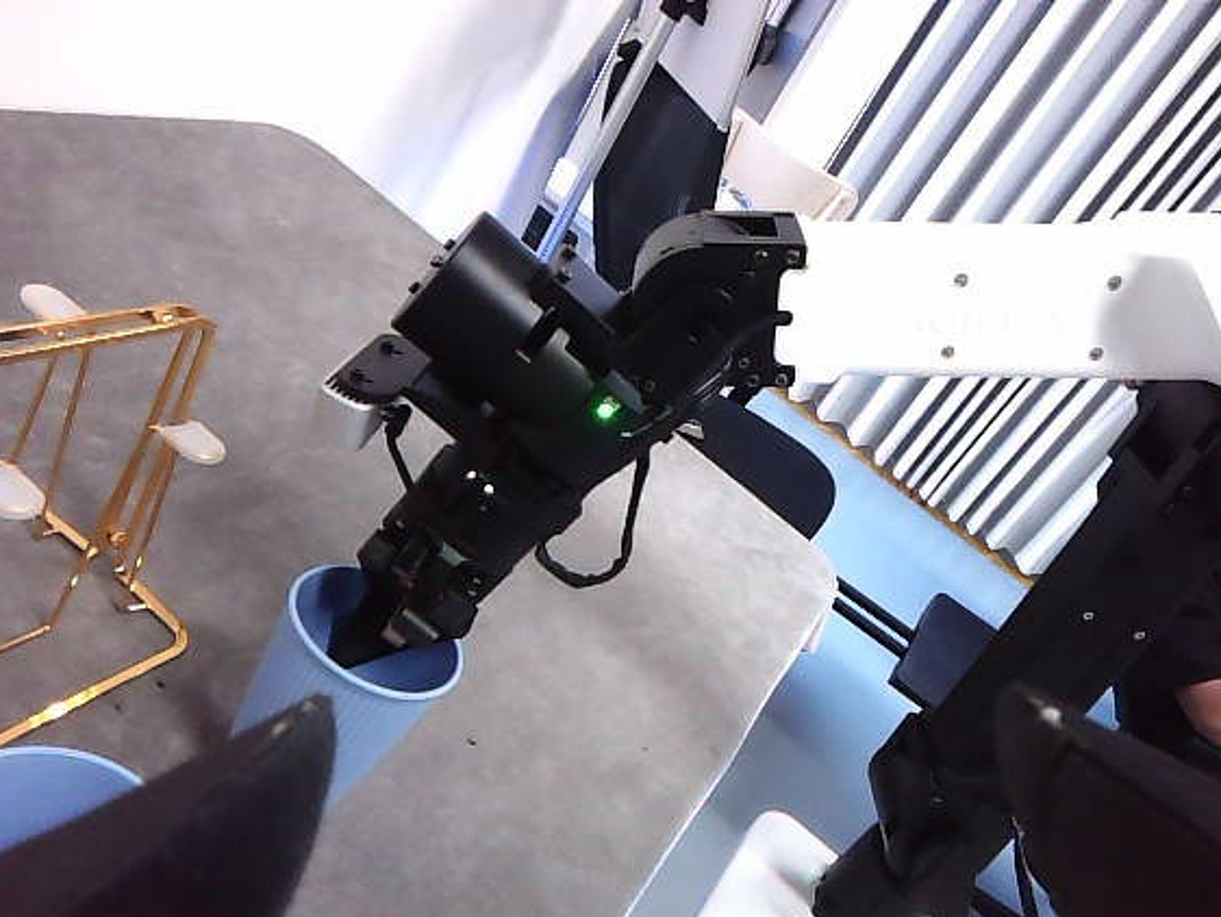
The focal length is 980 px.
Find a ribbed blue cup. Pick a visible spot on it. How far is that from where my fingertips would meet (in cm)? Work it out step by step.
Where the fingertips would meet: pixel (667, 721), depth: about 13.3 cm
Ribbed blue cup: pixel (379, 696), depth: about 39.6 cm
Ahead = object depth - fingertip depth = 39.6 - 13.3 = 26.3 cm
Right of the fingertips: about -11.6 cm
Down from the fingertips: about 4.3 cm
Straight-line distance = sqrt(ahead^2 + right^2 + down^2) = sqrt(26.3^2 + (-11.6)^2 + 4.3^2) = 29.1 cm
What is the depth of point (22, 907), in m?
0.08
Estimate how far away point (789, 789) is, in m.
2.06
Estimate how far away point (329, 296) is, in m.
0.86
